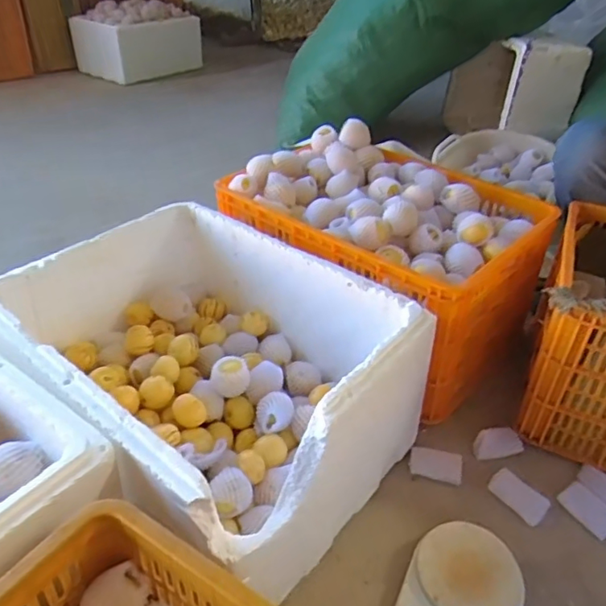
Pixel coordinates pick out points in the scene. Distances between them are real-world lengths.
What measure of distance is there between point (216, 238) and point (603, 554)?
0.830 m

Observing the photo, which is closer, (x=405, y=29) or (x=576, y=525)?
(x=576, y=525)

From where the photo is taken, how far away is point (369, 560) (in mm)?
839

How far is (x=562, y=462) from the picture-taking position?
94.2cm

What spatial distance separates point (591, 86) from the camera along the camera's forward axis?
1676 mm

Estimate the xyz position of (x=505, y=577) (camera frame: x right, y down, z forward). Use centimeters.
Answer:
(28.0, 37.7, 77.7)

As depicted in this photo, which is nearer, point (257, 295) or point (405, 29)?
point (257, 295)

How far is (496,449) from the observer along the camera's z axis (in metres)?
0.952

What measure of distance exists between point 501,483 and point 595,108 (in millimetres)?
1316

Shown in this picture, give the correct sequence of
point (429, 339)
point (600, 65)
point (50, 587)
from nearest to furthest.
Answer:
point (50, 587)
point (429, 339)
point (600, 65)

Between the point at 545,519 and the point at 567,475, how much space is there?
0.096 metres

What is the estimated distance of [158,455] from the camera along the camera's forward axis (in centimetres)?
62.0

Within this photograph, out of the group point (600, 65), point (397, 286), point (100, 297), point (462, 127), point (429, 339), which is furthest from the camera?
point (462, 127)

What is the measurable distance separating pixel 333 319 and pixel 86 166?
143.0 centimetres

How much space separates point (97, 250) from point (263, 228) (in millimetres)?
308

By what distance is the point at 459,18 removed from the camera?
5.361 feet

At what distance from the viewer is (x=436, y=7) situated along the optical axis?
1.608 m

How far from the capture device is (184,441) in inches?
33.25

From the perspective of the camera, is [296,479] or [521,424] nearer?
[296,479]

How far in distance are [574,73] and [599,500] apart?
1.330 meters

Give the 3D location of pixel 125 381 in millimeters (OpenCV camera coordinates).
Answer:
(-289, 126, 918)

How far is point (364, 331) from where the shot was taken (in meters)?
0.911

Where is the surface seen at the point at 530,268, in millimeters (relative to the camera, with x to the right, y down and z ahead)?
(441, -67, 1049)
